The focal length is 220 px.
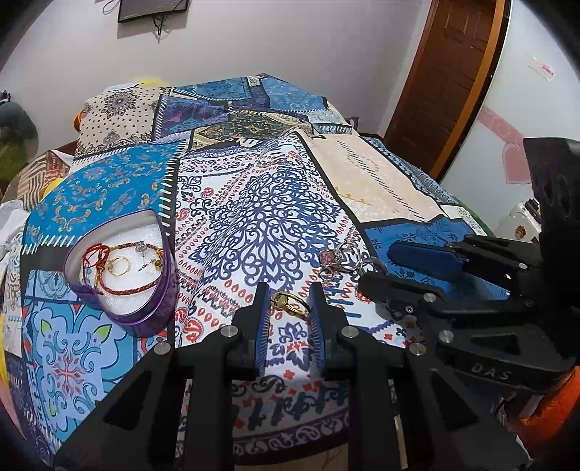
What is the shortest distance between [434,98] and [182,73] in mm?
1859

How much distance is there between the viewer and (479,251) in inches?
4.43

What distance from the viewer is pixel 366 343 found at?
71 millimetres

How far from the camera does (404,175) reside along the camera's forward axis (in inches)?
12.11

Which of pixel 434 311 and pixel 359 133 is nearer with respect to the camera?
pixel 434 311

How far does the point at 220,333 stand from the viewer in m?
0.078

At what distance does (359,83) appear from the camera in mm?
1490

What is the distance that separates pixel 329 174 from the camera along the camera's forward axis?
233mm

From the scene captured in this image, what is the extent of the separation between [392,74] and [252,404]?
90.27 inches

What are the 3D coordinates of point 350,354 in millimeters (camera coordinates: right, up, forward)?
(21, -43, 69)

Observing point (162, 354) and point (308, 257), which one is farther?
point (308, 257)

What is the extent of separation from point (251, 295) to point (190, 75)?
1428mm

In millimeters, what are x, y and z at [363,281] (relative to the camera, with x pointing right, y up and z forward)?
(46, -30, 133)

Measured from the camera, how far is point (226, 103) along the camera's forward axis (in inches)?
21.98

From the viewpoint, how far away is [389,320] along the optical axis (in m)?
0.115

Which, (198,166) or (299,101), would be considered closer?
(198,166)

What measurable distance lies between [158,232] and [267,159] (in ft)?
0.461

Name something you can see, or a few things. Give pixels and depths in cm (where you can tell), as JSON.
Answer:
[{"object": "purple heart-shaped tin", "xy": [145, 312], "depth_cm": 11.0}, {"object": "gold ring", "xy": [290, 303]}, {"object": "pink stone", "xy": [332, 259], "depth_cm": 15.1}, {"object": "wooden door", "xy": [446, 73], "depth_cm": 108.6}]
